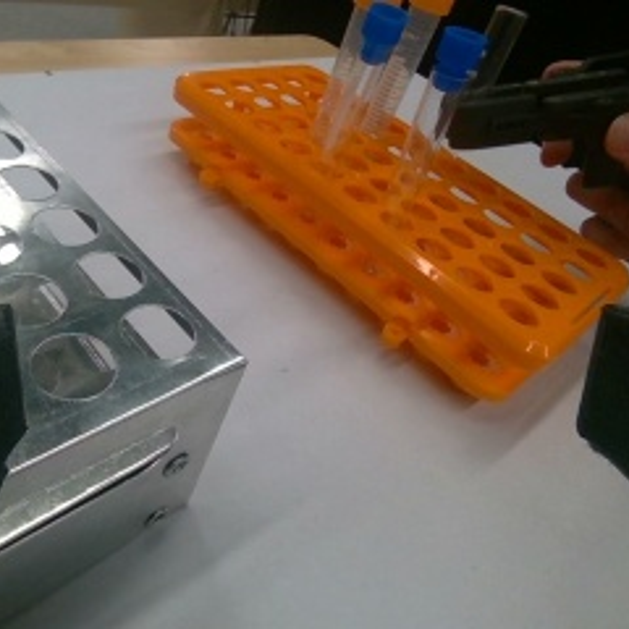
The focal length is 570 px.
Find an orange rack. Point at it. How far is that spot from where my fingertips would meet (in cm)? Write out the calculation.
Where the fingertips would meet: pixel (291, 324), depth: about 11.2 cm
Orange rack: pixel (486, 284), depth: about 24.9 cm
Ahead = object depth - fingertip depth = 24.9 - 11.2 = 13.7 cm
Right of the fingertips: about 9.8 cm
Down from the fingertips: about -1.5 cm
Distance = sqrt(ahead^2 + right^2 + down^2) = sqrt(13.7^2 + 9.8^2 + (-1.5)^2) = 16.9 cm
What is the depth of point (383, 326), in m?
0.286
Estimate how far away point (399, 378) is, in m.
0.261
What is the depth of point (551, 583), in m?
0.204
